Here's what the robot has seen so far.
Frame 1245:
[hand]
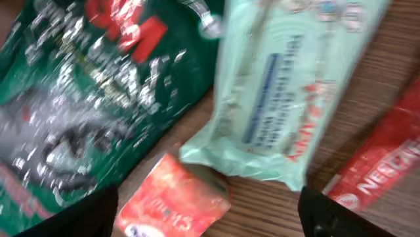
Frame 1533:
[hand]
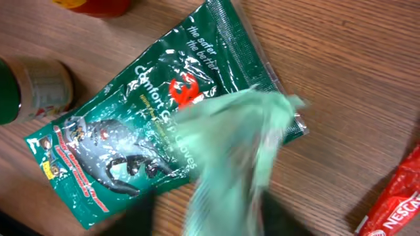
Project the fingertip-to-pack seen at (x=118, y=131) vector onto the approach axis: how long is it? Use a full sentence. Measured along the approach axis, the fingertips are short of the pack seen at (x=118, y=131) by 4.6 inches.
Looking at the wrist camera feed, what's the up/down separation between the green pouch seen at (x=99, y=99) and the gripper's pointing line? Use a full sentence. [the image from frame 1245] In gripper coordinates, the vertical delta from the gripper's pointing axis to the green pouch seen at (x=99, y=99) is 0.8 inches up.
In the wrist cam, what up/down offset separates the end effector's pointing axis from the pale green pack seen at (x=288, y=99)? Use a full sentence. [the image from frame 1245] The gripper's vertical error to the pale green pack seen at (x=288, y=99), expressed in its own frame, is 1.4 inches up.
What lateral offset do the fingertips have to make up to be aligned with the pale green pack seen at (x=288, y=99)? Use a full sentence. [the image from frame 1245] The left/right displacement of the pale green pack seen at (x=288, y=99) relative to the tool tip is 1.6 inches to the right.
